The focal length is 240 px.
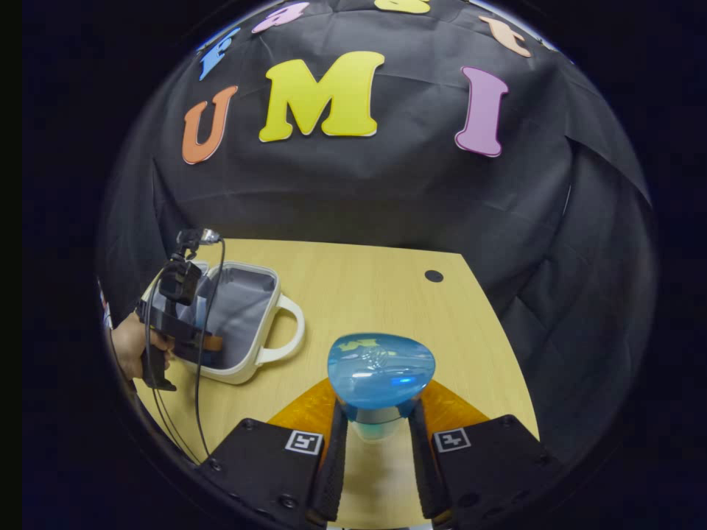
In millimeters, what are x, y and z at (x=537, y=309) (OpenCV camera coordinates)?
(788, 197, 807)

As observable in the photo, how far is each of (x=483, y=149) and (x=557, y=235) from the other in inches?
19.85

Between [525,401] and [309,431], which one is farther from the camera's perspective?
[525,401]

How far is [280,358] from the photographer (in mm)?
384

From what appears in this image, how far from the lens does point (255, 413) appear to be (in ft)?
0.988

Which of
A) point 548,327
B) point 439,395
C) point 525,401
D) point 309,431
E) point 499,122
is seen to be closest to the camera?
point 309,431

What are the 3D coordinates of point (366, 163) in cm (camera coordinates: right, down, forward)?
(3.1, -33.2, 63.5)

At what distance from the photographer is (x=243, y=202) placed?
74.6cm

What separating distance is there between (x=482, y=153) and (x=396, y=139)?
0.856 ft

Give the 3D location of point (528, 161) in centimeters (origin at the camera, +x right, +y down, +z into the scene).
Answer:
(55.4, -40.8, 57.2)

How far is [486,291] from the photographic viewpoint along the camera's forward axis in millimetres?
898

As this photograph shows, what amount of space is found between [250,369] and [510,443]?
0.402 metres

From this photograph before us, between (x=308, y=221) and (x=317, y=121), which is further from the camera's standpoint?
(x=308, y=221)

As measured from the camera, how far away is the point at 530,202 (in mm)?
654

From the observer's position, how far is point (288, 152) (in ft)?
2.095

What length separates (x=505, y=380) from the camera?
0.360m

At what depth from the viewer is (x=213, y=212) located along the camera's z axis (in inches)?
29.12

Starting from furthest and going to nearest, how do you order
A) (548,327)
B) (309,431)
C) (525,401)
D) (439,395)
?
(548,327) → (525,401) → (439,395) → (309,431)

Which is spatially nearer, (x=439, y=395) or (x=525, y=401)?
(x=439, y=395)

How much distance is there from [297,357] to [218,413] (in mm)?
202

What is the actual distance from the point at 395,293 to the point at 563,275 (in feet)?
2.353

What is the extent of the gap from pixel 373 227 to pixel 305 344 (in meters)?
0.471

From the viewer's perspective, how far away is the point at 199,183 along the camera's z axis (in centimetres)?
67.5
